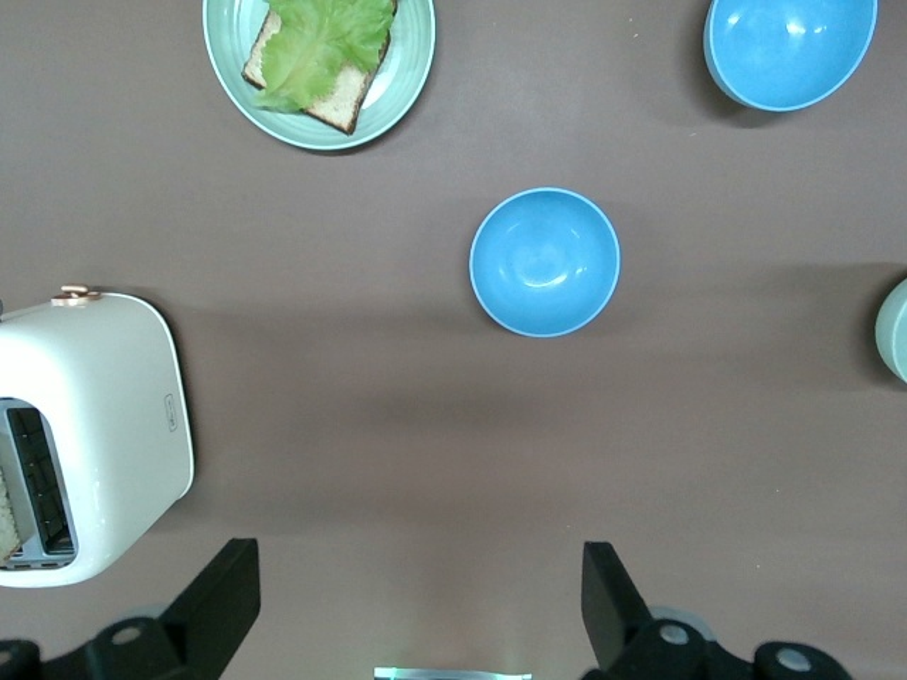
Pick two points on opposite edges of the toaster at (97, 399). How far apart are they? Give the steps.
True size: about 25.3 cm
Opposite edges: (97, 292), (97, 573)
Size in the image = 573 - 292 = 281 px
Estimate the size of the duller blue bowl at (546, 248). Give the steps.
True size: about 13.4 cm
Opposite edges: (469, 262), (620, 262)
Size in the image = 620 - 469 = 151 px
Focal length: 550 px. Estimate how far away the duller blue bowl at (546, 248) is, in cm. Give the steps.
Distance from the camera = focal length * true size / size in the image = 550 * 13.4 / 151 = 48.8 cm
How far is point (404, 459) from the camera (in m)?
0.60
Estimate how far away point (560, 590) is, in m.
0.64
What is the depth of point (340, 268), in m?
0.54
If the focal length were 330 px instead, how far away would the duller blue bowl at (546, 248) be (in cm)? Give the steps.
Distance from the camera = focal length * true size / size in the image = 330 * 13.4 / 151 = 29.3 cm
